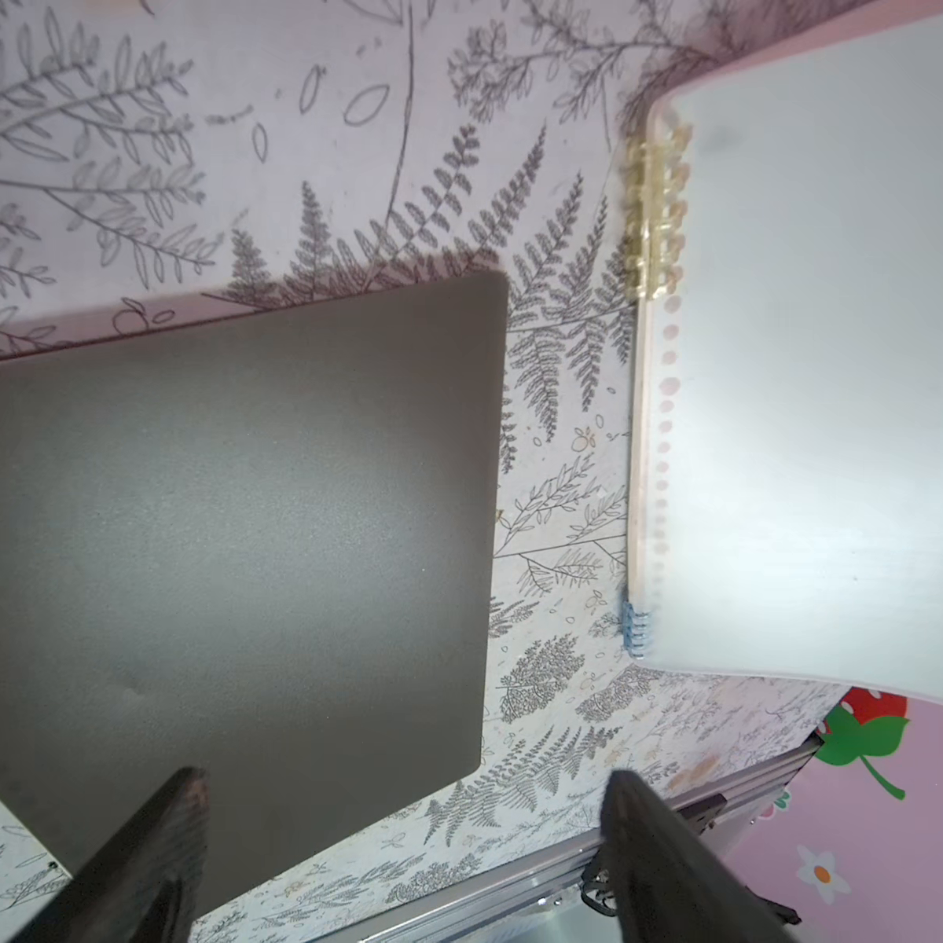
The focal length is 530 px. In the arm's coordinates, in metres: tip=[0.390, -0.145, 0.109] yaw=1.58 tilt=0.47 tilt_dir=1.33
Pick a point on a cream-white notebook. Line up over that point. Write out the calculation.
Cream-white notebook: pixel (890, 410)
Spot straight below the gripper: (292, 519)
Offset right in the picture: about 0.190 m
Offset up in the picture: about 0.018 m
Picture right, in the arm's axes = (cos(yaw), sin(yaw)) = (cos(1.58), sin(1.58)) = (-0.009, 1.000)
Picture up, in the arm's axes = (-sin(yaw), cos(yaw)) = (-1.000, -0.009)
Move = offset right * picture right + offset up * picture up = 0.190 * (-0.009, 1.000) + 0.018 * (-1.000, -0.009) = (-0.020, 0.190) m
New position = tip + move = (0.390, -0.145) + (-0.020, 0.190) = (0.370, 0.045) m
Length of the move = sqrt((-0.020)^2 + 0.190^2) = 0.191 m
Already lined up (within 0.02 m)? 0.191 >= 0.02, so no
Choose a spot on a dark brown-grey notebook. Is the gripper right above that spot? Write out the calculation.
Dark brown-grey notebook: pixel (171, 524)
Spot straight below the gripper: (292, 519)
Offset right in the picture: about -0.032 m
Offset up in the picture: about 0.009 m
Picture right, in the arm's axes = (cos(yaw), sin(yaw)) = (cos(1.58), sin(1.58)) = (-0.009, 1.000)
Picture up, in the arm's axes = (-sin(yaw), cos(yaw)) = (-1.000, -0.009)
Move = offset right * picture right + offset up * picture up = -0.032 * (-0.009, 1.000) + 0.009 * (-1.000, -0.009) = (-0.009, -0.032) m
New position = tip + move = (0.390, -0.145) + (-0.009, -0.032) = (0.381, -0.177) m
Length of the move = sqrt((-0.009)^2 + (-0.032)^2) = 0.033 m
Lined up (within 0.02 m)? 0.033 >= 0.02, so no
